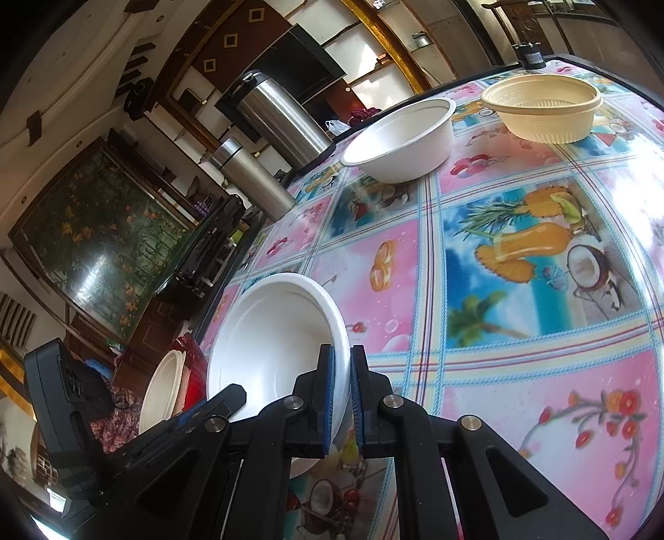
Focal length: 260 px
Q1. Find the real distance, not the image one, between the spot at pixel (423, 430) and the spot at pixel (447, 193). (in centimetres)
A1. 20.7 centimetres

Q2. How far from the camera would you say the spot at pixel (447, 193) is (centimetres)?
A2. 20.9 centimetres

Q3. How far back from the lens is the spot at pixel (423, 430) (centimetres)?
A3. 6.3 centimetres

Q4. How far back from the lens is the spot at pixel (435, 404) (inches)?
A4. 4.7 inches

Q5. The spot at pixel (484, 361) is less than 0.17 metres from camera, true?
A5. yes

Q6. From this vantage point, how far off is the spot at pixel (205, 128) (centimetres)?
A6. 233.7 centimetres

